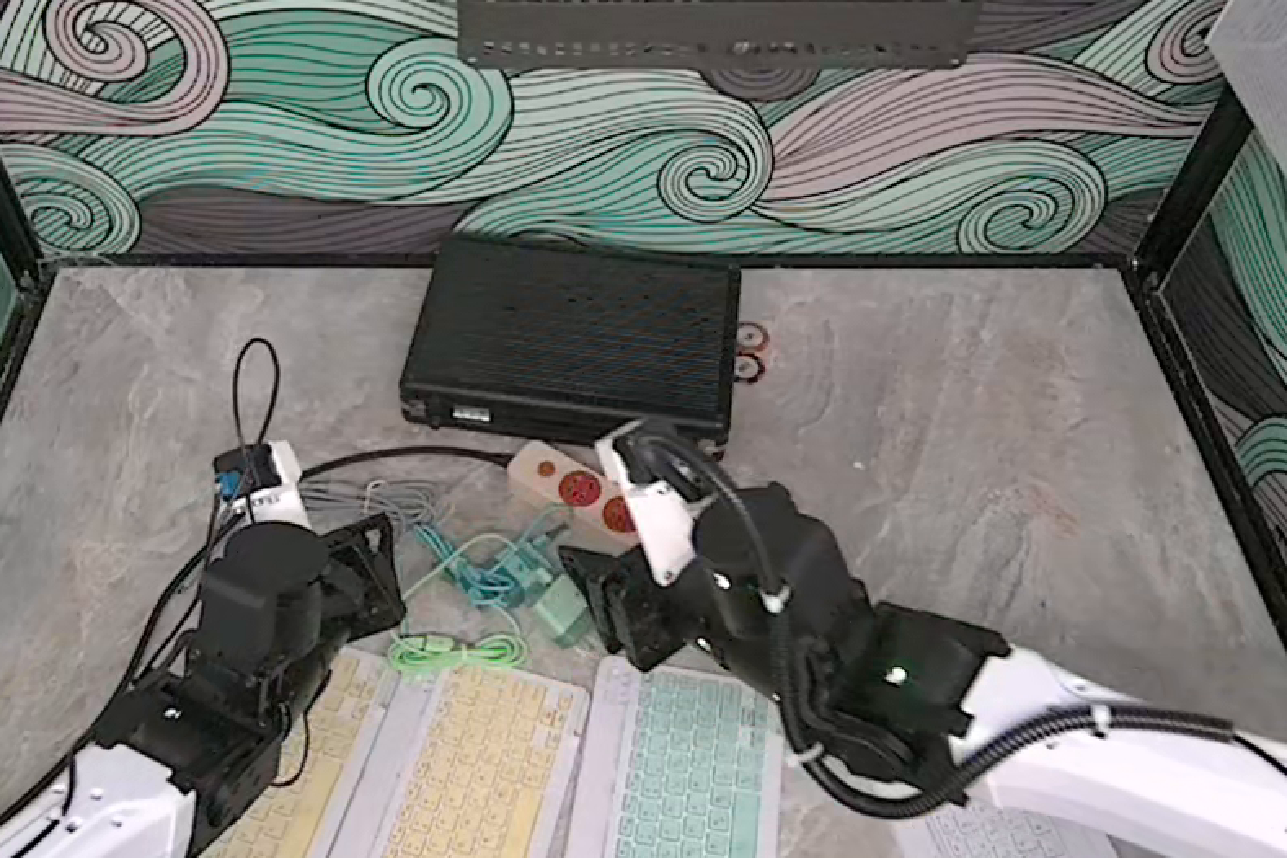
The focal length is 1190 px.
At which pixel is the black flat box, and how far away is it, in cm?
(646, 330), 113.2 cm
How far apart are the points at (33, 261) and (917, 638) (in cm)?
100.2
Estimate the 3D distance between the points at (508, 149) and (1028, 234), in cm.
56.3
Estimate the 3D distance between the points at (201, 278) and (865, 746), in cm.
87.1
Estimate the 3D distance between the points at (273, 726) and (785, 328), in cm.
70.4
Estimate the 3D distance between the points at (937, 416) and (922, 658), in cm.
56.4
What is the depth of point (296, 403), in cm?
112.0
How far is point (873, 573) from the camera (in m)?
0.997
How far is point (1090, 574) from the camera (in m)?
1.015
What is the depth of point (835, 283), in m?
1.224
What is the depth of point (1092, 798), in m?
0.512
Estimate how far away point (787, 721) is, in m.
0.585
